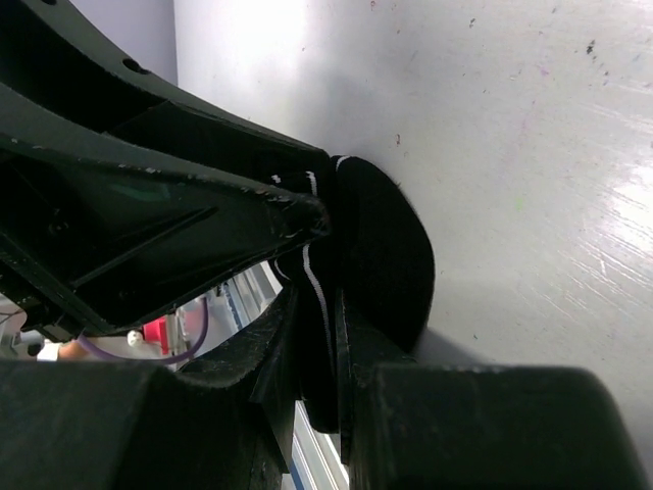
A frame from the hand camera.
how much further is point (64, 88) than point (558, 49) from the cam
1: 6.3 centimeters
2: 8.9 centimeters
1
Give me the depth of point (398, 230).
1: 11.5 centimeters
2: 20.5 centimeters
3: 6.4 centimeters
1
Please tell me whether point (447, 254) or point (201, 272) is farther from the camera.
1: point (201, 272)
2: point (447, 254)
1
Depth of point (255, 337) from the viewer?
1: 4.6 centimeters
2: 9.3 centimeters
3: 18.9 centimeters
2
Is point (441, 246) less than 5 centimeters from the camera?
1: Yes
2: No
2
Report the point-to-point distance between point (255, 337) and point (558, 49).
1: 16.3 centimeters
2: 22.9 centimeters
3: 11.6 centimeters
4: 8.3 centimeters
4
